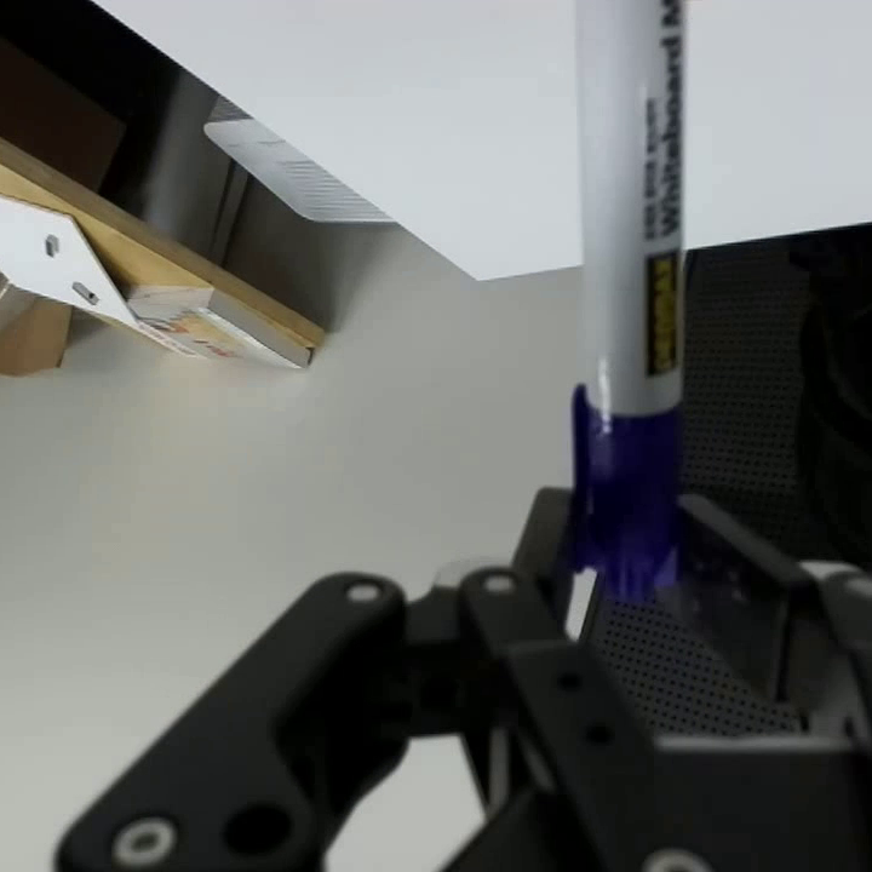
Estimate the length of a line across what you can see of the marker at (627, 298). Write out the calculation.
Real span ≈ 1.6 cm
Opposite edges: (584, 298), (684, 299)
Apparent span = √((684 - 584)² + (299 - 298)²) = 100 px
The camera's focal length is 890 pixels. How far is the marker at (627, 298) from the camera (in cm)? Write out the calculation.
Depth = focal length × real span / apparent span = 890 × 1.6 / 100 = 14.2 cm
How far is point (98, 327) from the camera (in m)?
1.994
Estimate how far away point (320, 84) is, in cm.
59.3
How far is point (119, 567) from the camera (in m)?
1.580
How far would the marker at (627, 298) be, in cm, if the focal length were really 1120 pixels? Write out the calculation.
Depth = focal length × real span / apparent span = 1120 × 1.6 / 100 = 17.9 cm
